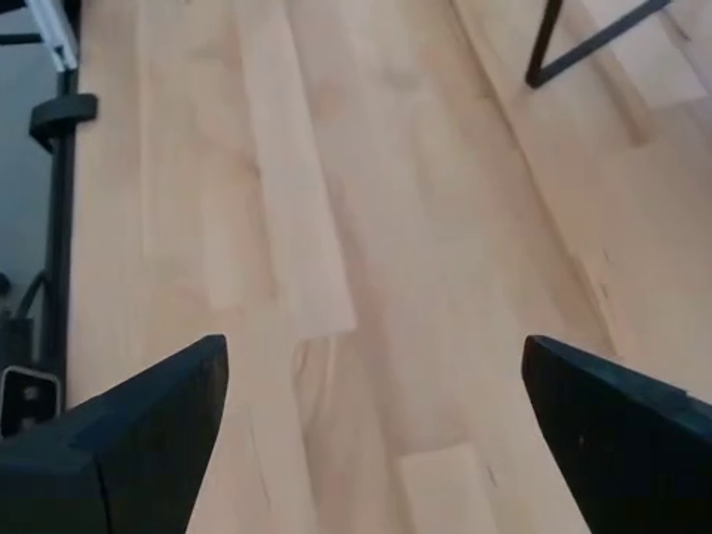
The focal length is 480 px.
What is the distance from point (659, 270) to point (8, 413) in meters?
0.398

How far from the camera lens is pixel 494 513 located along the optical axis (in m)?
0.253

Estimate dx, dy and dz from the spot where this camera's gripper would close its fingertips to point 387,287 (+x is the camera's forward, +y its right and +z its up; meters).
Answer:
(0.201, 0.014, 0.006)

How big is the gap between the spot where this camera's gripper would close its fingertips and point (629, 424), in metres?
0.049

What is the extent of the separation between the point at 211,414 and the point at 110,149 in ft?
1.176

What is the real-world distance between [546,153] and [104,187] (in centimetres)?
32.9

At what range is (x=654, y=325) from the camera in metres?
0.283

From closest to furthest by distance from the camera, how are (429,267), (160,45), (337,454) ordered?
(337,454), (429,267), (160,45)

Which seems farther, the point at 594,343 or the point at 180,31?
the point at 180,31

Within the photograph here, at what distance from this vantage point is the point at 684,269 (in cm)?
29.5

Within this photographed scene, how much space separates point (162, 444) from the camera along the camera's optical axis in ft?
0.240

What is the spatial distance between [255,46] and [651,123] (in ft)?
1.029

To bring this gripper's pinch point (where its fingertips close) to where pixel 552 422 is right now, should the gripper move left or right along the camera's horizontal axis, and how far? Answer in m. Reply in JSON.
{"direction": "right", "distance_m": 0.033}

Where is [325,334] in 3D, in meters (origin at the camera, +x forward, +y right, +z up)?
(0.301, -0.019, -0.042)

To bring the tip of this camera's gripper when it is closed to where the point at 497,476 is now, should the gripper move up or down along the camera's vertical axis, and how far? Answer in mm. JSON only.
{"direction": "down", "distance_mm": 93}

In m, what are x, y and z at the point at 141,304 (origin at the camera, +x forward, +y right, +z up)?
(0.322, -0.146, -0.026)

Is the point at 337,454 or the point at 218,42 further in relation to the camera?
the point at 218,42

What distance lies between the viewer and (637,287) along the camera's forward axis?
0.964 ft

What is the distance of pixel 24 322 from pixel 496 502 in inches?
12.17

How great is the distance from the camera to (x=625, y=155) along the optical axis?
1.086ft

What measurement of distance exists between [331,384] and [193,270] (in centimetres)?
12.5

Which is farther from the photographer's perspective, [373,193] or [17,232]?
[17,232]

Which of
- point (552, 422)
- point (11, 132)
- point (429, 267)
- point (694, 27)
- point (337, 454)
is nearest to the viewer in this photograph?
point (552, 422)

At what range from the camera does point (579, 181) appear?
32.6 cm

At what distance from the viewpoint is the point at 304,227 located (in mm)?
334

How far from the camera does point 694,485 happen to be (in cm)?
6.5

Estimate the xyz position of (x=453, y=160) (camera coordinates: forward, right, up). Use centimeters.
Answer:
(34.4, 6.8, 7.5)
